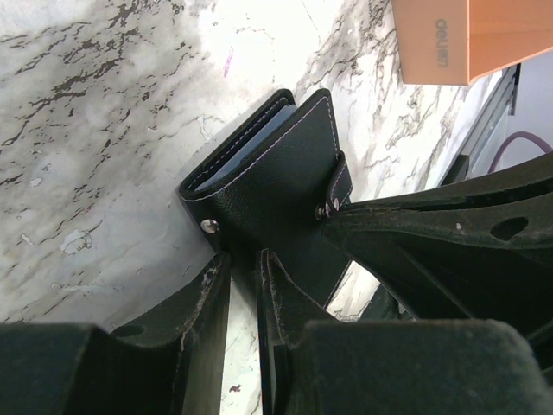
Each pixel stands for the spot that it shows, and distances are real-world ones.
Input: What is the distance between the spot at (370, 86) and the spot at (292, 270), measured point to point?
Output: Approx. 12.7 cm
Input: dist the spot at (532, 326) to the spot at (61, 140)?
Output: Approx. 14.5 cm
Input: Could you estimate how far the spot at (292, 270) is from the camera?
Output: Approx. 17.2 cm
